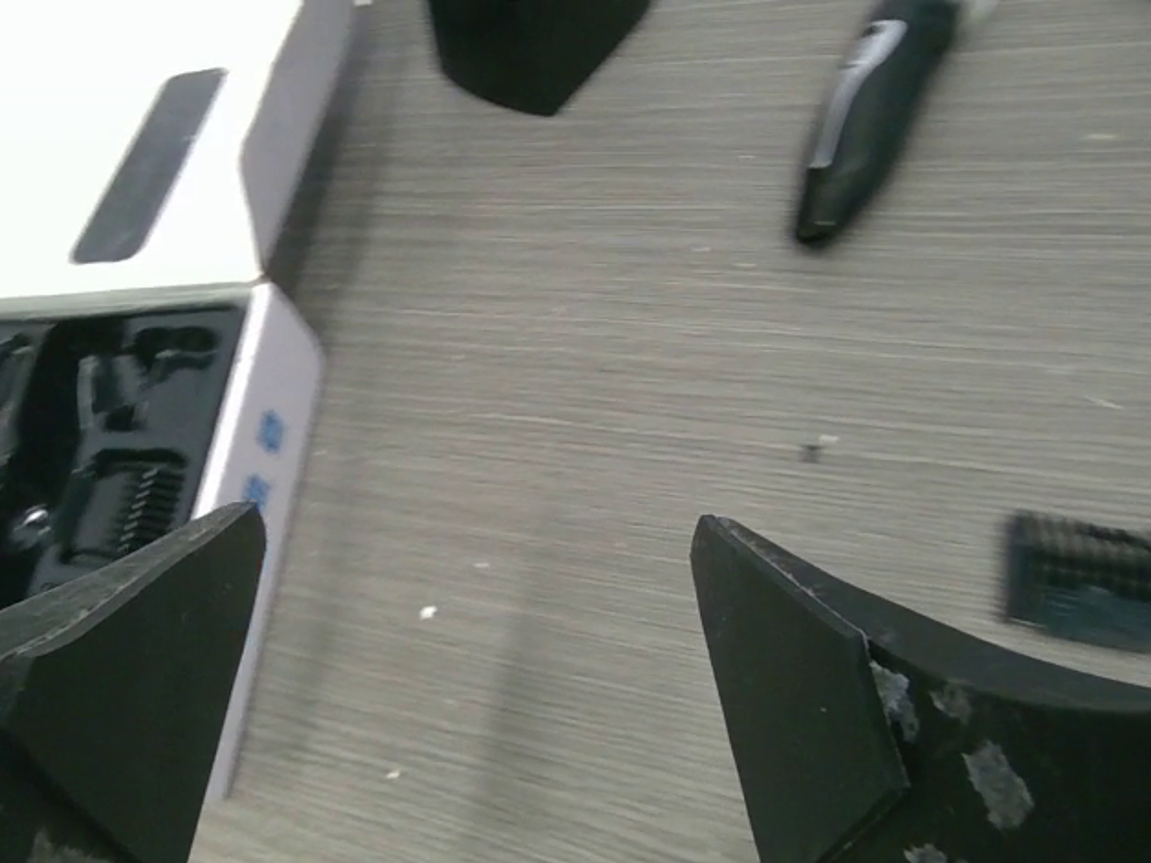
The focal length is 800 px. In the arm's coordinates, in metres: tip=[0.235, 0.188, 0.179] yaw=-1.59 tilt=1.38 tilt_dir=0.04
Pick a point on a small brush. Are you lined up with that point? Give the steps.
Small brush: pixel (867, 114)
Spot straight below the gripper: (605, 694)
Error right in the picture: about 0.132 m
Error up in the picture: about 0.222 m
Picture right, in the arm's axes = (cos(yaw), sin(yaw)) = (cos(-1.59), sin(-1.59)) = (-0.019, -1.000)
Picture up, in the arm's axes = (-sin(yaw), cos(yaw)) = (1.000, -0.019)
Move = error right * picture right + error up * picture up = 0.132 * (-0.019, -1.000) + 0.222 * (1.000, -0.019) = (0.219, -0.136) m
New position = tip + move = (0.235, 0.188) + (0.219, -0.136) = (0.454, 0.052) m
Distance to move = sqrt(0.219^2 + (-0.136)^2) = 0.258 m
Lined up (within 0.02 m)? 0.258 >= 0.02, so no
